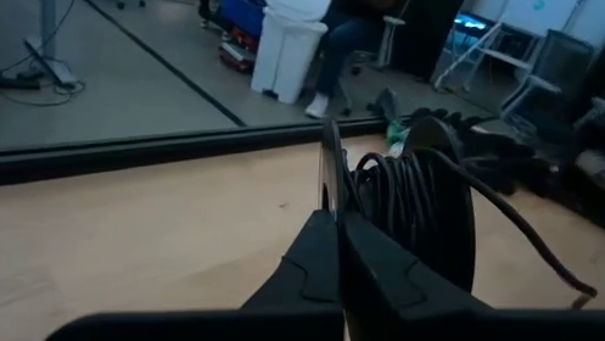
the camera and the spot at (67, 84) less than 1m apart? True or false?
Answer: False
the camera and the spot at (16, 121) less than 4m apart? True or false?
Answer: True
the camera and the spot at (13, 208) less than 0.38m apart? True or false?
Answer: True
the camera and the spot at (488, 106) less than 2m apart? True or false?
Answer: False
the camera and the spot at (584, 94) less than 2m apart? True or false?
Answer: False
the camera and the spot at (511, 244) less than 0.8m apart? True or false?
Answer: True
